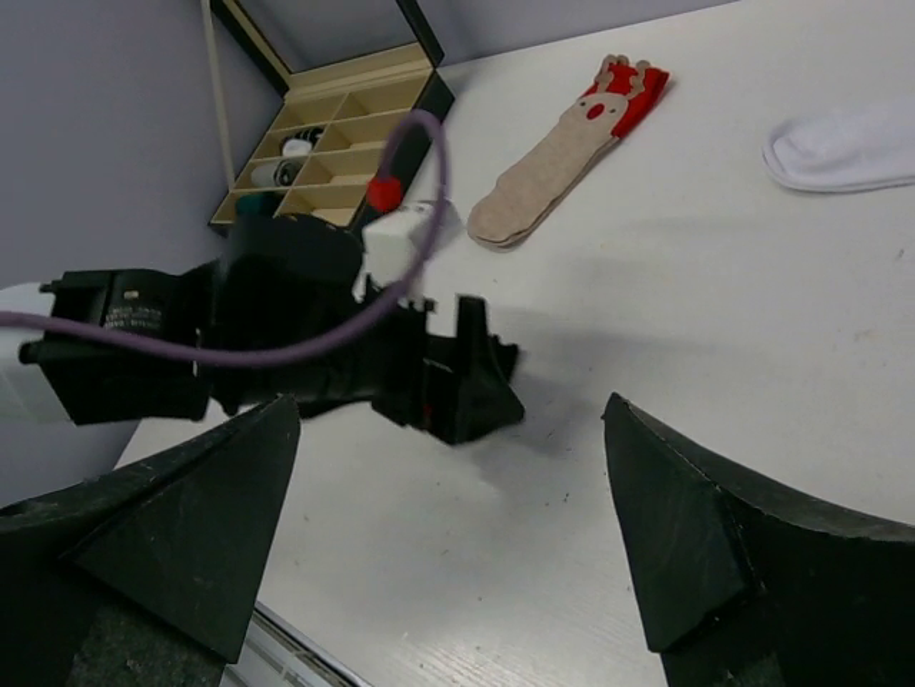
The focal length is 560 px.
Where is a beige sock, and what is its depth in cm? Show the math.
Pixel: (532, 186)
Edge pixels: (484, 243), (647, 63)
Span in the image = sqrt((647 - 484)^2 + (243 - 63)^2) = 243 px
Real span: about 23.8 cm
Depth = focal length * real span / span in the image = 560 * 23.8 / 243 = 54.8 cm
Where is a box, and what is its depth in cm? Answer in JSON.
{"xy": [353, 99], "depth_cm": 80.0}
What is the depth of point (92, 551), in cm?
6.9
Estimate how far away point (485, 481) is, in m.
0.453
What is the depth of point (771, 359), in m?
0.381
